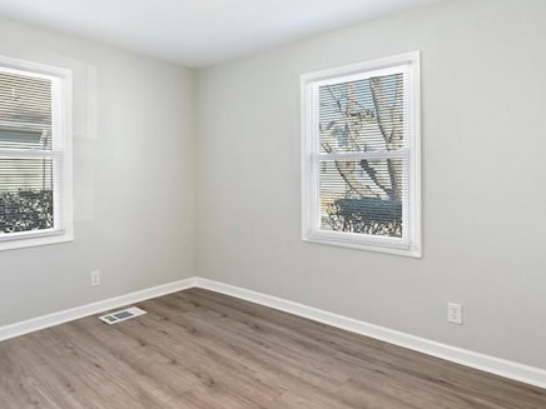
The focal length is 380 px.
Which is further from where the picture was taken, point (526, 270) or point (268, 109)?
point (268, 109)

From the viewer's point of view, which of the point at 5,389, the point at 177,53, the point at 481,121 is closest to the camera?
the point at 5,389

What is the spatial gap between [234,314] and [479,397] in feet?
6.34

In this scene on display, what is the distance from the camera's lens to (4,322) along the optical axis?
9.16 ft

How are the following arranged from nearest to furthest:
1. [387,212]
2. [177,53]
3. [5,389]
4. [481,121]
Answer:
1. [5,389]
2. [481,121]
3. [387,212]
4. [177,53]

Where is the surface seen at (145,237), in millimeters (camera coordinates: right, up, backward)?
(-1332, -336, -3833)

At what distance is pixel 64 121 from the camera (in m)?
3.11

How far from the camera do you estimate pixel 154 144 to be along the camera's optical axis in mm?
3868

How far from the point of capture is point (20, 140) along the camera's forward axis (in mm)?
2899

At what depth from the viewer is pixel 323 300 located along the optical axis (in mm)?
3381

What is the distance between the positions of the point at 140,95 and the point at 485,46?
2953 mm

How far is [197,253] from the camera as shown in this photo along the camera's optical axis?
4.38 meters

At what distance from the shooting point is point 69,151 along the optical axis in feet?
10.3

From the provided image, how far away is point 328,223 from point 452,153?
1.14 metres

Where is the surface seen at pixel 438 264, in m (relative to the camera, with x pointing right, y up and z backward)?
(1.16, -0.42, -2.80)

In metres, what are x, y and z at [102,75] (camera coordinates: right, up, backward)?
(-1.60, 1.20, -3.34)

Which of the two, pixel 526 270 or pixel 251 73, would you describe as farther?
pixel 251 73

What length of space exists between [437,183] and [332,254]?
1.02 meters

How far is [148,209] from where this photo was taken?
3846mm

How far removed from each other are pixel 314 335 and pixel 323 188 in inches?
48.9

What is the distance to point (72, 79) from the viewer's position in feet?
10.2

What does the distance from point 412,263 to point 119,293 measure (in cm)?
266

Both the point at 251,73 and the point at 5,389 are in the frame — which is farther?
the point at 251,73
